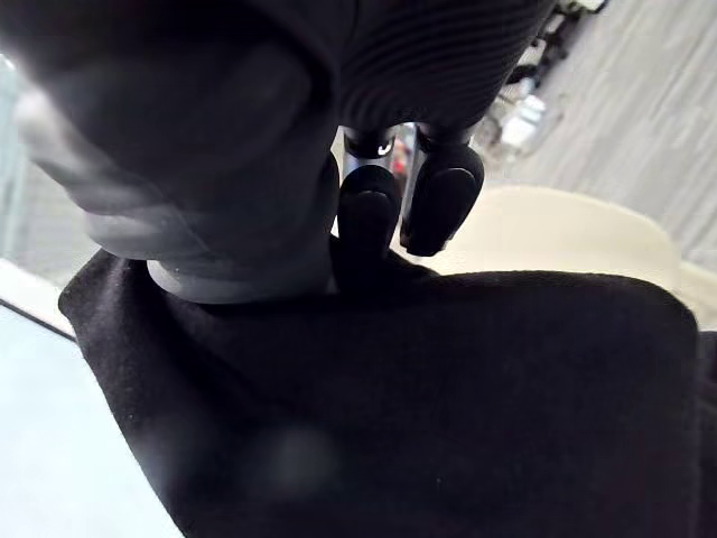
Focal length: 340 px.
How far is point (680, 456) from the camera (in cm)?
7.4
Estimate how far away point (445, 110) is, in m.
0.065
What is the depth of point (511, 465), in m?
0.071
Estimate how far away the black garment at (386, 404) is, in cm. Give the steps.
True size: about 13.7 cm
Edges: (105, 393), (697, 417)
Size in pixels = sqrt((697 - 105)^2 + (417 - 393)^2) = 592 px
Distance = focal length * true size / size in pixels = 340 * 13.7 / 592 = 7.9 cm
